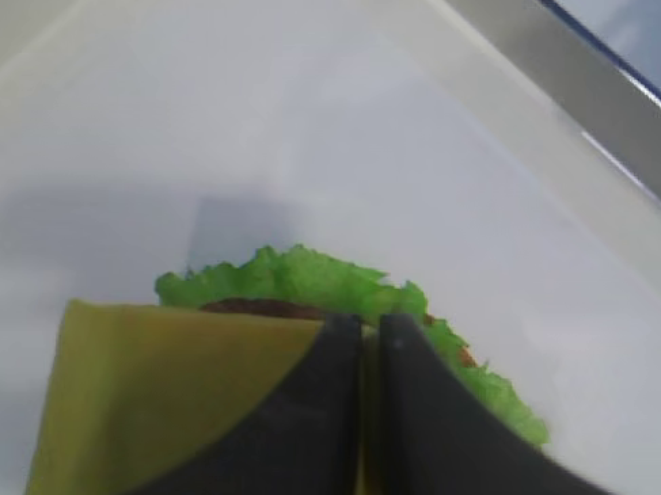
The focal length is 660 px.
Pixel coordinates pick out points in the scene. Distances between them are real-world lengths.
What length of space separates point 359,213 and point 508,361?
0.193ft

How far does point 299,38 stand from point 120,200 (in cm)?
7.6

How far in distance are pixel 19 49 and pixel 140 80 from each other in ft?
0.15

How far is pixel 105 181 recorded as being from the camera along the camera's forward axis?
21.5 cm

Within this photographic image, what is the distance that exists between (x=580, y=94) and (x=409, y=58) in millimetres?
52

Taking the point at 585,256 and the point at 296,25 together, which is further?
the point at 296,25

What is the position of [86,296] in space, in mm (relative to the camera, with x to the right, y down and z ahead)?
(-74, 15, 208)

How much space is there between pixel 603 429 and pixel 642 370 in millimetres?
18

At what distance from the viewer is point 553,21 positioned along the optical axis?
168 mm

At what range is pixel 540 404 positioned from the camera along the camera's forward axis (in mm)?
171

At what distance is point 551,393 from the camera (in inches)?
6.71

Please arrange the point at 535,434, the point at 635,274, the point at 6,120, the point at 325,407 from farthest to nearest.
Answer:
1. the point at 6,120
2. the point at 635,274
3. the point at 535,434
4. the point at 325,407

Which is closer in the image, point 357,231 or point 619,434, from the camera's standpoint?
point 619,434

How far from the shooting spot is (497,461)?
69mm

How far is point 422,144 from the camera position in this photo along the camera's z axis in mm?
193

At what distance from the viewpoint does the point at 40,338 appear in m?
0.21

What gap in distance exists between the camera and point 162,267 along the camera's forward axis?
0.20 meters

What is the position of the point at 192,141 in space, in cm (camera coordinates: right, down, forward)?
(-4.3, -3.3, 21.1)

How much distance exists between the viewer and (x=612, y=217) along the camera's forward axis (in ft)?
0.58

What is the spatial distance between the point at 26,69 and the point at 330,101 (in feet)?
0.35

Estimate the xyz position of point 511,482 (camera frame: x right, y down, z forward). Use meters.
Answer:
(0.018, 0.023, 0.064)

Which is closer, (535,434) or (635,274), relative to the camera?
(535,434)

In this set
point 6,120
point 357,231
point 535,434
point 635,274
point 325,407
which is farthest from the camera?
point 6,120
